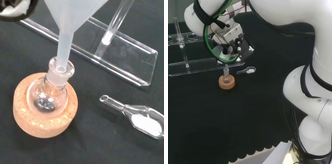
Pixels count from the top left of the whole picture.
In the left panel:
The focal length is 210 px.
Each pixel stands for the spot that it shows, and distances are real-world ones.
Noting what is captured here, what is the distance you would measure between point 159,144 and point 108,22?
25.2 cm

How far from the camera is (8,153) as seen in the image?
0.230 metres

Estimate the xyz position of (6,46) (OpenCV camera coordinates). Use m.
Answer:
(-0.114, -0.055, 0.313)

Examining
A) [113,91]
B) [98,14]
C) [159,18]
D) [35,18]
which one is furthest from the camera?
[159,18]

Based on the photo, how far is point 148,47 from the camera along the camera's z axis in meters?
0.415

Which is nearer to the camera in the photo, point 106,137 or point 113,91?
point 106,137

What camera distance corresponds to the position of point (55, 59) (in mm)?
204

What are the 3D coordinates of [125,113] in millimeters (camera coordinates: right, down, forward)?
(62, 45, 302)

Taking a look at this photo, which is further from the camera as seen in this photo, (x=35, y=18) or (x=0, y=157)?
(x=35, y=18)

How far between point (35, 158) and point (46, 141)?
0.075ft

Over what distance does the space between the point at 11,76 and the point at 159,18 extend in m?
0.380

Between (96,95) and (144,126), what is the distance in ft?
0.263

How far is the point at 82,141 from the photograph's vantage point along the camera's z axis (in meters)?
0.267

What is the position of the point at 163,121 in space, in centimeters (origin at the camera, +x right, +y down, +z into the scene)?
(11.6, 5.6, 30.7)

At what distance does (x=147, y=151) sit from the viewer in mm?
290

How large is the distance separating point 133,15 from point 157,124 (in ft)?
0.874

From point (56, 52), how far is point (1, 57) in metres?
0.085

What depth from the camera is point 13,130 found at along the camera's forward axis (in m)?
0.246

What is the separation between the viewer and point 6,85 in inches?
10.86

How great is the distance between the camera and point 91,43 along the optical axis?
1.217 ft

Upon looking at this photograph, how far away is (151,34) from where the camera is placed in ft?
1.485

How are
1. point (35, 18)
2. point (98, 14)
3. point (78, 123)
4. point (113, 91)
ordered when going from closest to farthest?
point (78, 123), point (113, 91), point (35, 18), point (98, 14)

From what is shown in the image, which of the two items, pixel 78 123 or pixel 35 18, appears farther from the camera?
pixel 35 18
